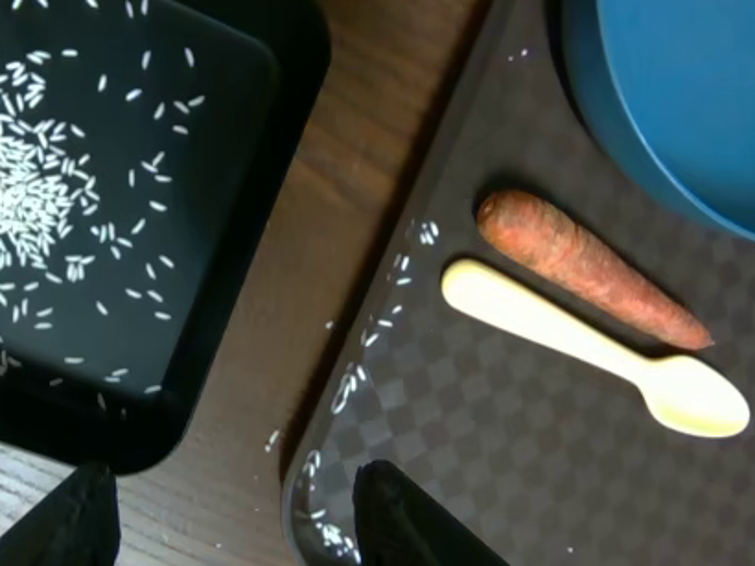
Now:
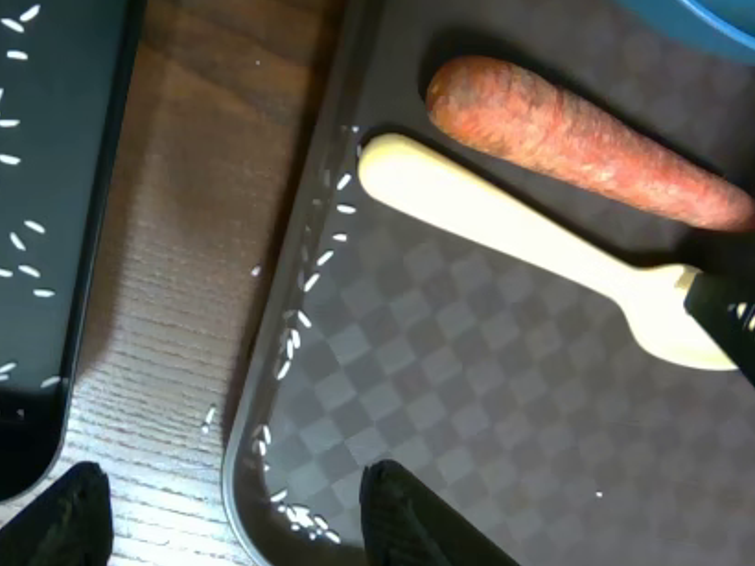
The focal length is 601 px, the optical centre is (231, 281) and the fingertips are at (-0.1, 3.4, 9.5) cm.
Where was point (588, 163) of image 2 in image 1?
[591, 280]
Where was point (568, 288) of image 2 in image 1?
[564, 373]
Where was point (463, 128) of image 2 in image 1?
[505, 240]
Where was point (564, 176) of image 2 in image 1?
[572, 287]
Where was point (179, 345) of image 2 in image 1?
[256, 375]
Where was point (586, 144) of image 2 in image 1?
[592, 266]
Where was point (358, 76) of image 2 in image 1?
[431, 189]
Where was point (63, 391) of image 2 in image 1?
[167, 399]
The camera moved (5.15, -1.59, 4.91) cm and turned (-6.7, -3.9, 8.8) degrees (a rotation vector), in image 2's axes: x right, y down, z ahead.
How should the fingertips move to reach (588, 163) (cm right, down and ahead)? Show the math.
Same point in image 1: (591, 280)
Lens distortion: small
Without the rotation = (591, 280) rotated by (6.7, 3.9, -8.8) degrees = (644, 146)
Parallax in x = 644 - 588 = 56 px
Pixels from centre = 644 - 231 = 413 px
Depth = (focal length * move right - pixels from centre * move ahead) / parallax = (601 * 5.15 - 413 * 4.91) / 56 = (3095.15 - 2027.83) / 56 = 1067.32 / 56 = 19.1 cm
Right of the camera ~ 11.5 cm
Down from the camera ~ -3.8 cm
Offset = (right, down, depth) - fingertips = (11.5, -3.8, 19.1) - (-0.1, 3.4, 9.5) = (11.6, -7.2, 9.6) cm
Between the fingers? no
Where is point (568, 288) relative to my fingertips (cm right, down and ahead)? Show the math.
Same point in image 1: (564, 373)
Lens distortion: small
Without the rotation = (564, 373) rotated by (6.7, 3.9, -8.8) degrees = (622, 248)
Parallax in x = 622 - 568 = 54 px
Pixels from centre = 622 - 231 = 391 px
Depth = (focal length * move right - pixels from centre * move ahead) / parallax = (601 * 5.15 - 391 * 4.91) / 54 = (3095.15 - 1919.81) / 54 = 1175.34 / 54 = 21.8 cm
Right of the camera = (x - centre x) * depth / focal length = (568 - 231) * 21.8 / 601 = 12.2 cm
Down from the camera = (y - centre y) * depth / focal length = (288 - 281) * 21.8 / 601 = 0.3 cm
Offset = (right, down, depth) - fingertips = (12.2, 0.3, 21.8) - (-0.1, 3.4, 9.5) = (12.3, -3.1, 12.3) cm
Between the fingers? no
